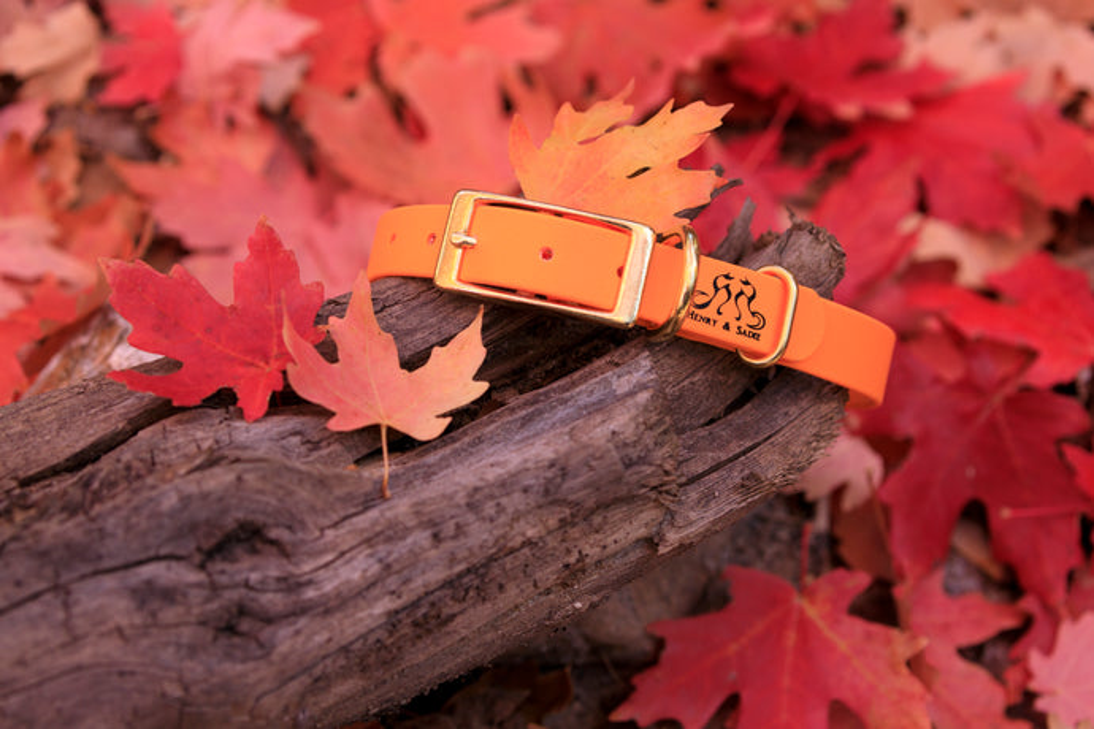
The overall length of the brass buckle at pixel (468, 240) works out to 2 inches.
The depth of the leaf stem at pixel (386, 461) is 9 inches.
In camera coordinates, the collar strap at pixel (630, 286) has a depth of 10 inches.
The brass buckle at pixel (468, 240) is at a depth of 10 inches.
